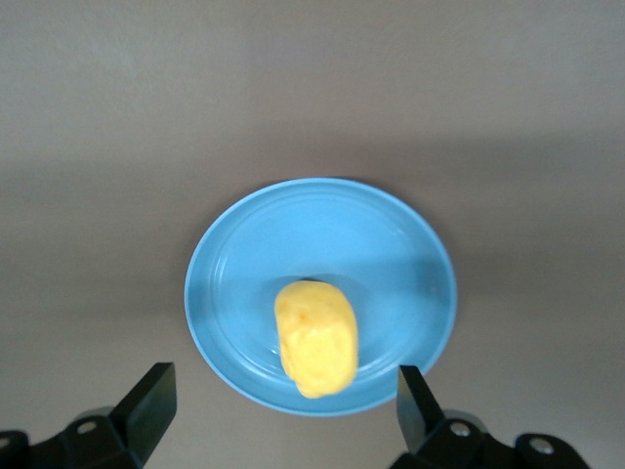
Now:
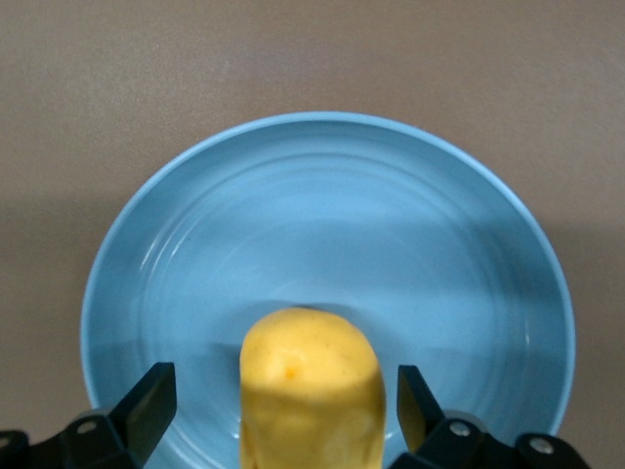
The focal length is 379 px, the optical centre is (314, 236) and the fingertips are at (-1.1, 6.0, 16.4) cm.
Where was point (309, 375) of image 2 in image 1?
[312, 317]
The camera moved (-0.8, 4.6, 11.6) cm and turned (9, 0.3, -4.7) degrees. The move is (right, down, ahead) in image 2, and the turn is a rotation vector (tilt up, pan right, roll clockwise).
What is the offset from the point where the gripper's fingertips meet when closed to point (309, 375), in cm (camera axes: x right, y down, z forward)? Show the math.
Same point in image 1: (312, 317)
Lens distortion: small
With the camera's turn undone = (312, 317) rotated by (-9, -0.3, 4.7) degrees = (300, 381)
Parallax in x = 300 - 309 = -9 px, too small to triangulate
Depth by eye: about 13.5 cm
Right of the camera = (x - centre x) * depth / focal length = (309 - 314) * 13.5 / 379 = -0.2 cm
Down from the camera = (y - centre y) * depth / focal length = (375 - 236) * 13.5 / 379 = 5.0 cm
Offset = (right, down, depth) - fingertips = (-0.2, 5.0, 13.5) - (-1.1, 6.0, 16.4) = (0.9, -1.0, -2.9) cm
Between the fingers? maybe
